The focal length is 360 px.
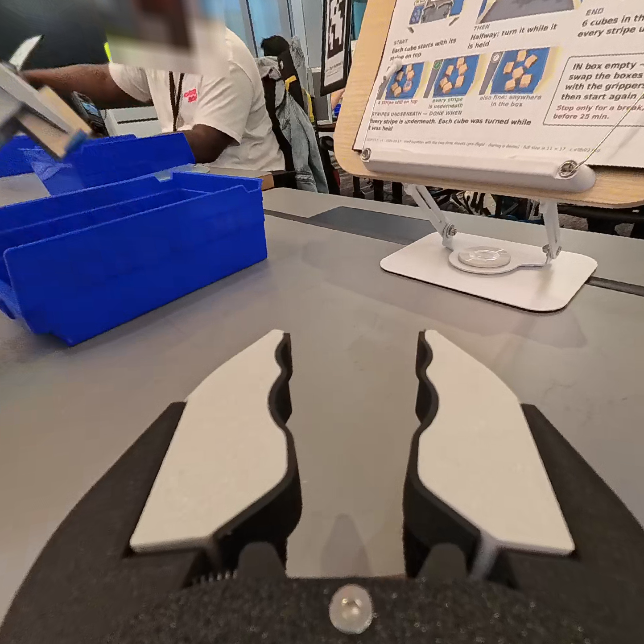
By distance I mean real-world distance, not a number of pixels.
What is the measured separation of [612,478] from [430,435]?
0.187 m

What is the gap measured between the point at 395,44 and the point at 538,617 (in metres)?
0.471

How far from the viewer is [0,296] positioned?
381 mm

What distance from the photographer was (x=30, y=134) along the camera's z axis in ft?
1.169

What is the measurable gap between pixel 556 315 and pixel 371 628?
0.366m

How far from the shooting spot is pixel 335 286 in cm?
44.0

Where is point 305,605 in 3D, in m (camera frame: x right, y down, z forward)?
(-0.002, 0.039, 0.046)

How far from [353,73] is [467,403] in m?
0.446

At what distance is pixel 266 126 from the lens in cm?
136.3

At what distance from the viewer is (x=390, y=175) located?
0.382 m

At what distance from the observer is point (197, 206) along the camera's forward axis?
43.3 cm

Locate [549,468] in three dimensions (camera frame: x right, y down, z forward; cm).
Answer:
(4.7, 3.0, 6.7)

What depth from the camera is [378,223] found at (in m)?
0.635

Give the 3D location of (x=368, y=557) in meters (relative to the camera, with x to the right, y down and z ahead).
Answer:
(0.024, 0.118, 0.167)

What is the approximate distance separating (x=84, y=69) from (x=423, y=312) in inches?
46.48

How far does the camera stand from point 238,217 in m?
0.478

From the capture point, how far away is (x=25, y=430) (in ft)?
0.933

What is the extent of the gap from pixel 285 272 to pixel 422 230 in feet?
0.799
